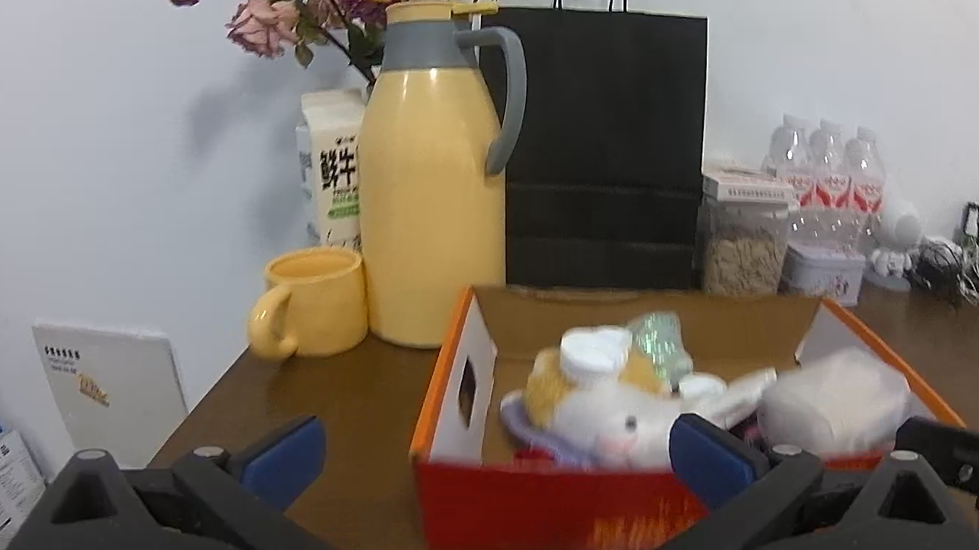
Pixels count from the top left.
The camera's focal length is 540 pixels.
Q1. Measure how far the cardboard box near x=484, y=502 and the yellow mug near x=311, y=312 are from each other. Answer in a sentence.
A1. The actual distance between the cardboard box near x=484, y=502 and the yellow mug near x=311, y=312 is close to 0.281 metres.

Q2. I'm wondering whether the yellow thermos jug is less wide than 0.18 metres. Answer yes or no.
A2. Yes.

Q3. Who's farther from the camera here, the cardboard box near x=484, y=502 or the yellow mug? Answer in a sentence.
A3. Between the cardboard box near x=484, y=502 and the yellow mug, the object deeper in the scene is the yellow mug.

